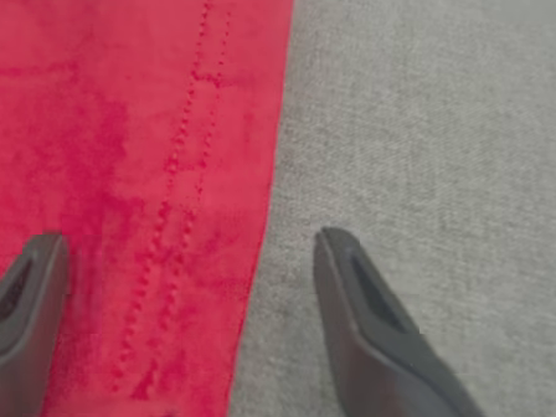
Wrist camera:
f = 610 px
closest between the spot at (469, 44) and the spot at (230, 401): The spot at (230, 401).
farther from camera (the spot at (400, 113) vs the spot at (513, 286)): The spot at (400, 113).
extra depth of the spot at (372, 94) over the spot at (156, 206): 1.7 in.
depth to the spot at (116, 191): 4.1 in.
